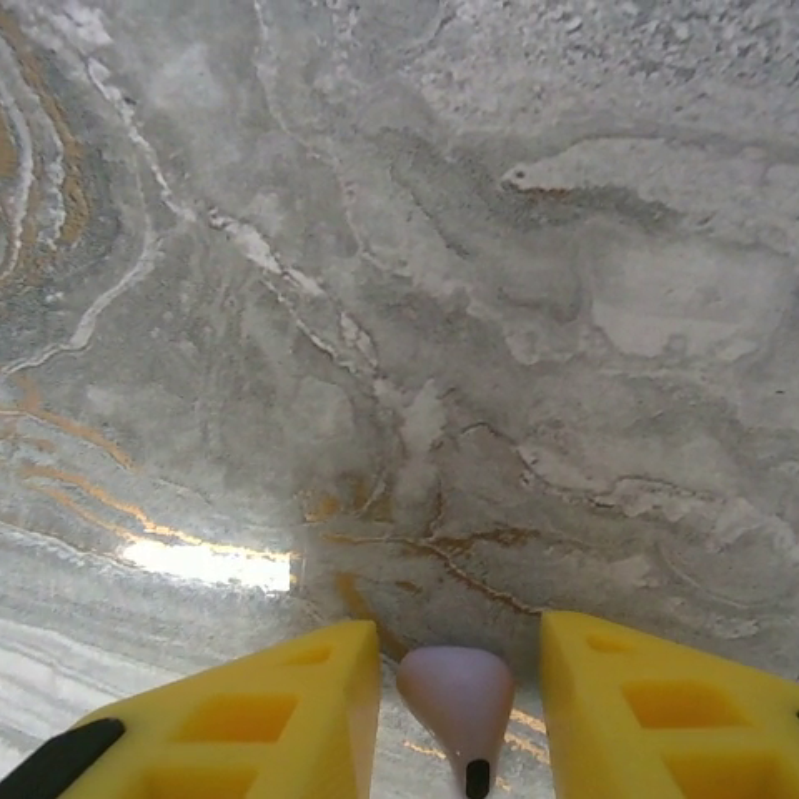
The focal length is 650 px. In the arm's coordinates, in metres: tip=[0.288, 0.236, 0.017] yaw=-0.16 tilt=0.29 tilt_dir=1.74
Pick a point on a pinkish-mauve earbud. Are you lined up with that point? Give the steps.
Pinkish-mauve earbud: pixel (458, 689)
Going straight down, the gripper lands at: (459, 645)
Error right in the picture ≈ 0.000 m
Error up in the picture ≈ -0.002 m
Picture right, in the arm's axes = (cos(yaw), sin(yaw)) = (cos(-0.16), sin(-0.16)) = (0.987, -0.159)
Picture up, in the arm's axes = (-sin(yaw), cos(yaw)) = (0.159, 0.987)
Move = error right × picture right + error up × picture up = 0.000 × (0.987, -0.159) + (-0.002) × (0.159, 0.987) = (0.000, -0.002) m
Target = tip + move = (0.288, 0.236) + (0.000, -0.002) = (0.288, 0.234) m
Distance to move = √(0.000² + (-0.002)²) = 0.002 m
Lined up (within 0.02 m)? 0.002 < 0.02, so yes
